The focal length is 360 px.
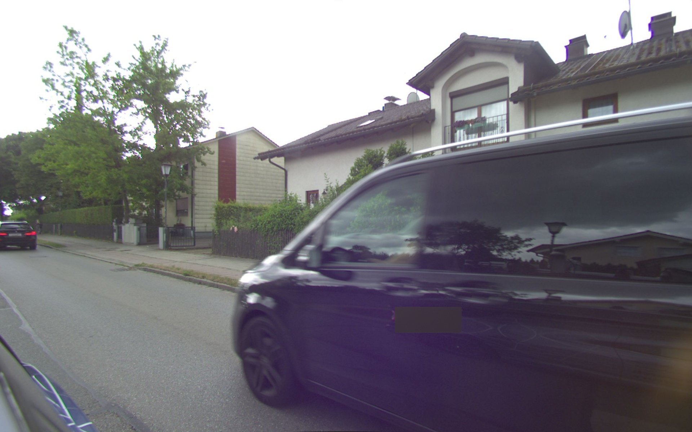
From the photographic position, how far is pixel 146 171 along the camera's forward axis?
21.9 meters

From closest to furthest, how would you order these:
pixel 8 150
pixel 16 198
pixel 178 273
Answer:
pixel 178 273 < pixel 16 198 < pixel 8 150

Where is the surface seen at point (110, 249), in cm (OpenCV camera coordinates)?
(-1221, 179, 1908)

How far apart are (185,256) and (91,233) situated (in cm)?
1713

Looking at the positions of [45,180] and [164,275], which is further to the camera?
[45,180]

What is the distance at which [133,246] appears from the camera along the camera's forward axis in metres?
20.4

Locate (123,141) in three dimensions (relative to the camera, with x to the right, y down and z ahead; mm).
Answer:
(-14801, -4882, 24525)

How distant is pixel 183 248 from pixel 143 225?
4.45 metres

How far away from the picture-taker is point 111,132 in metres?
23.1

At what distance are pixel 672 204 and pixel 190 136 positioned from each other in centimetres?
2550

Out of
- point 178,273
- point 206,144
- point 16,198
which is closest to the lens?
point 178,273

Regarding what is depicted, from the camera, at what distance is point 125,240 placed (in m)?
21.3

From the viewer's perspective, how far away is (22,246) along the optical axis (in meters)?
17.3

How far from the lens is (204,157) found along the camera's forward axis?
86.3 feet

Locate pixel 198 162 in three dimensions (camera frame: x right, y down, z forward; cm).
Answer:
(-944, -336, 2391)

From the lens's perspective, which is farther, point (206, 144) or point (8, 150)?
point (8, 150)

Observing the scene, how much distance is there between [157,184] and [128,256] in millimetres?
9013

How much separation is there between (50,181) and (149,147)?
940 inches

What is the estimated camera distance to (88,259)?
14626 millimetres

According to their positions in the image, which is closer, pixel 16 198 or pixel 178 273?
pixel 178 273

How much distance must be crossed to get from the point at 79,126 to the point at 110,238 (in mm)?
7151

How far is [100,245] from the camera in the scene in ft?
72.2

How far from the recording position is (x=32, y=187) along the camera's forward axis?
126ft
